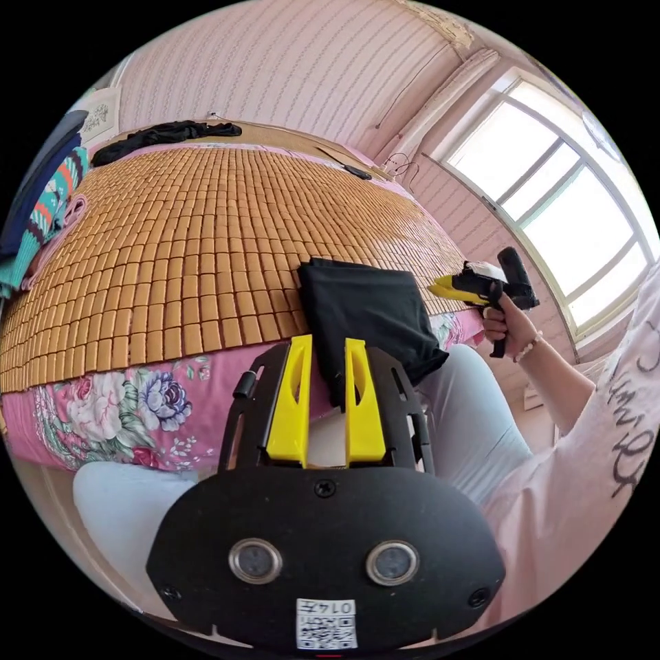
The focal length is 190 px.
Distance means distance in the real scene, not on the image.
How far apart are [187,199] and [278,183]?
25.9 centimetres

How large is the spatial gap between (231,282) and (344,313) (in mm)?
162

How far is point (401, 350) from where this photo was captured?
27.7 cm

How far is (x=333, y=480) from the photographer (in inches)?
1.87

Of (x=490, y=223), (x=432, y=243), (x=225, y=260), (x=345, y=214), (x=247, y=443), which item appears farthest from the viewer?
(x=490, y=223)

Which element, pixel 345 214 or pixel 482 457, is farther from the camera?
pixel 345 214

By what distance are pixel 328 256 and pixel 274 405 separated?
329 millimetres

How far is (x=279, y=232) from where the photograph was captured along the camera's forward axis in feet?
1.08

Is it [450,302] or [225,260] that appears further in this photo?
[450,302]

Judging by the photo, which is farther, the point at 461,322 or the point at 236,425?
the point at 461,322

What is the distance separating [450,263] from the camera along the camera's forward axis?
703mm

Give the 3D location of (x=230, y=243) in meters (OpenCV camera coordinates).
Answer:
(-0.163, -0.150, 0.264)

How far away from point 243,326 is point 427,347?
274 millimetres

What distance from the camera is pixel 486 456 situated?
0.19m

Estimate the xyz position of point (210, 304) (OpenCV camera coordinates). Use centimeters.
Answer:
(-15.2, -4.1, 21.2)

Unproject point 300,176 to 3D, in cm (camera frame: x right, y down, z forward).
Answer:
(-10.4, -52.9, 50.2)

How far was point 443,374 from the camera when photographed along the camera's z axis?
37.9 centimetres

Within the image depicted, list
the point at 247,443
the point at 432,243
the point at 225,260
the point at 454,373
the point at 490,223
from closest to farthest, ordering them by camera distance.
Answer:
the point at 247,443
the point at 225,260
the point at 454,373
the point at 432,243
the point at 490,223

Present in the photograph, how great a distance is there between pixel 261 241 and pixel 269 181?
0.29m

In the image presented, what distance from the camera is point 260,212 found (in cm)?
34.3

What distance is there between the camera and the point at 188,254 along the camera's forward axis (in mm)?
222

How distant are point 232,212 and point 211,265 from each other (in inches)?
6.25

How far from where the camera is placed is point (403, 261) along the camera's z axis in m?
0.48
